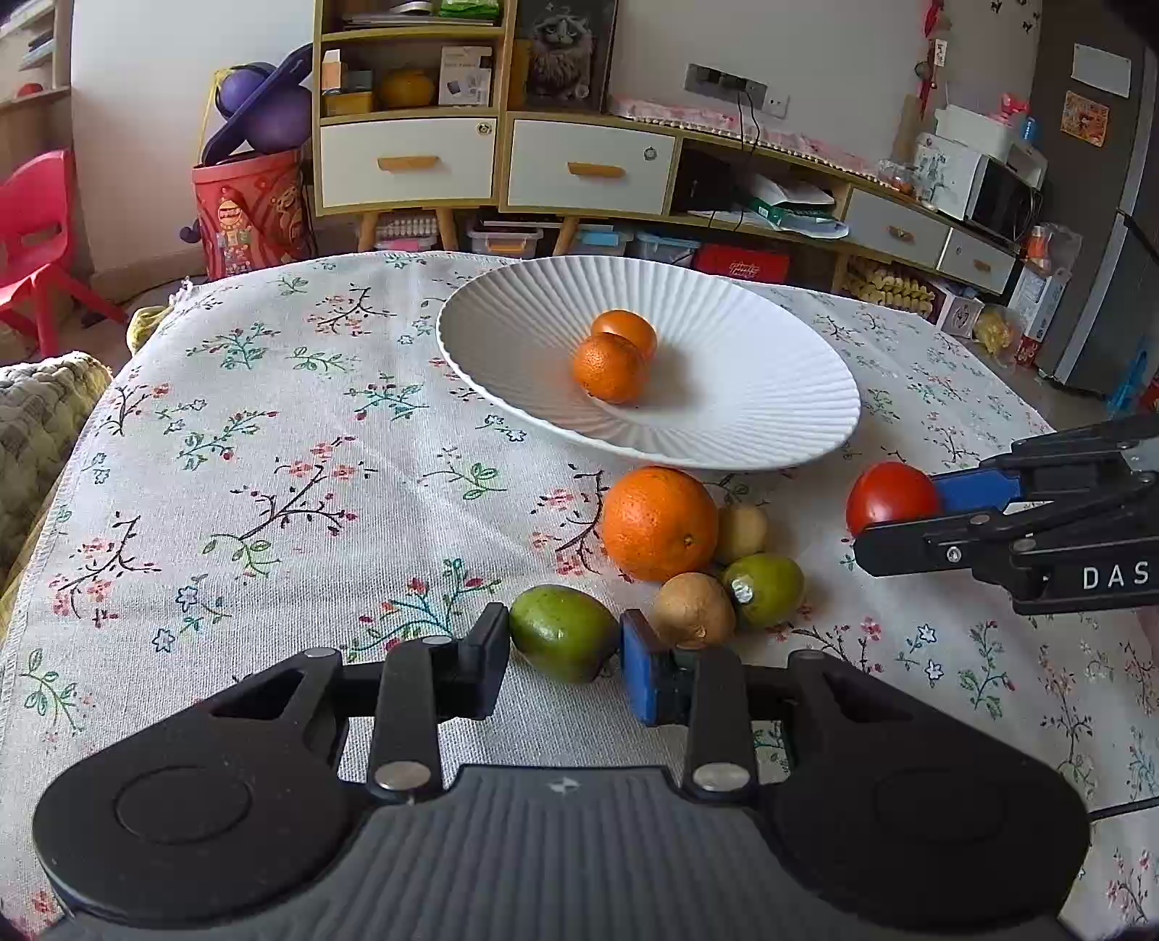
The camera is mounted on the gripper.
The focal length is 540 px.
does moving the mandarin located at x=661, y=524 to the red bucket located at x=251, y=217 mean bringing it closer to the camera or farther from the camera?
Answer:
farther
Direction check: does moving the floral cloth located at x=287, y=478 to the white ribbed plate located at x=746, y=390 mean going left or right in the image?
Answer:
right
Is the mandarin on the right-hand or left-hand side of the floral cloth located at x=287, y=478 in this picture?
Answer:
right
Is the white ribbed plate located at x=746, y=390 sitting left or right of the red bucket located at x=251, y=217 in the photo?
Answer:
right
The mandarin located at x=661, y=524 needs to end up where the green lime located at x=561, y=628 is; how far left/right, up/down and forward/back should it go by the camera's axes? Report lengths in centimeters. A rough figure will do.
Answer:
3 centimeters left, then 3 centimeters down, then 3 centimeters back
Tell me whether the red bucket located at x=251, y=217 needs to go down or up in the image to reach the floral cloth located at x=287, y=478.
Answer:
down
